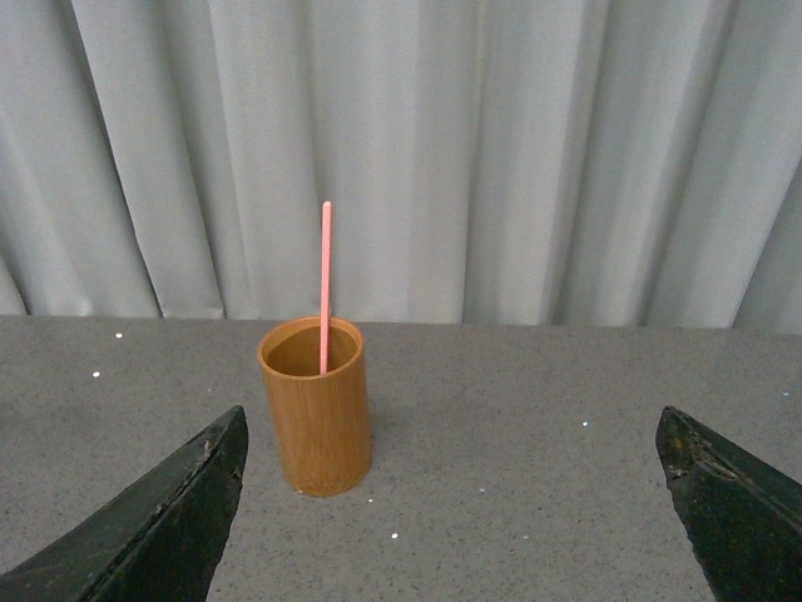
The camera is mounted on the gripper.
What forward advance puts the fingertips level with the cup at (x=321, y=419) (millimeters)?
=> 204 mm
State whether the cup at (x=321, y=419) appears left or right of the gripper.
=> left
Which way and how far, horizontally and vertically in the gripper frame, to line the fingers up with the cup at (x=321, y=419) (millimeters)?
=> 68 mm left, then 189 mm down
